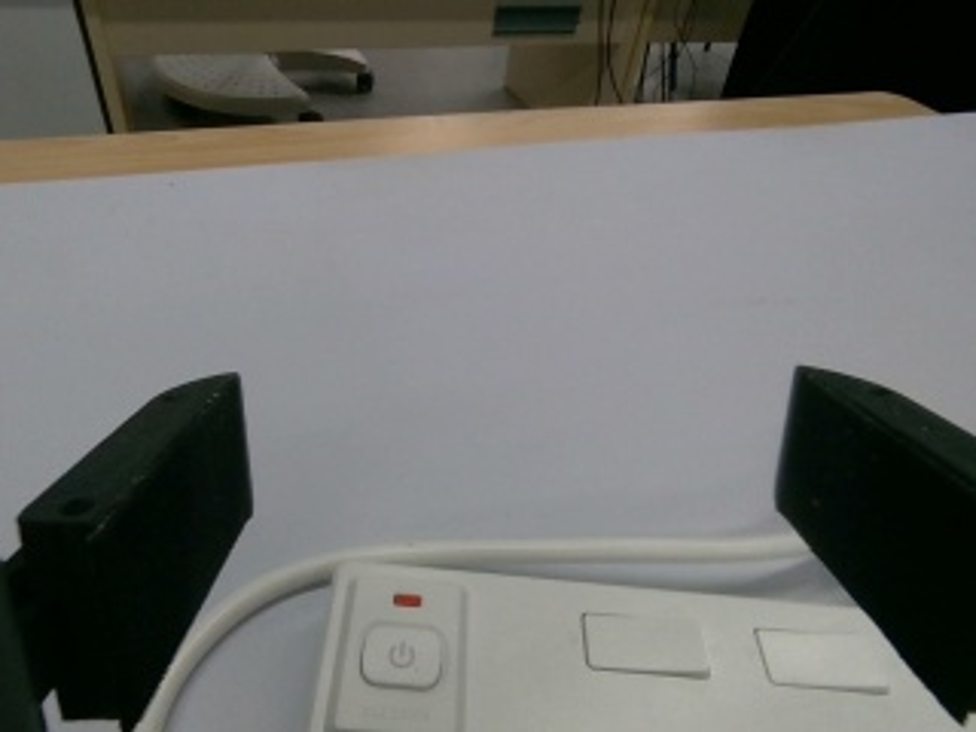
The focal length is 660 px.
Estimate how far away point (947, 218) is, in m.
0.406
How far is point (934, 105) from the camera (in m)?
1.054
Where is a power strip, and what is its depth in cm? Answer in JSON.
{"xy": [471, 651], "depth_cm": 15.4}
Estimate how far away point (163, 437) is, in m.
0.078
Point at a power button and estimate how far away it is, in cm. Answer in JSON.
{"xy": [404, 648], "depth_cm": 15.0}
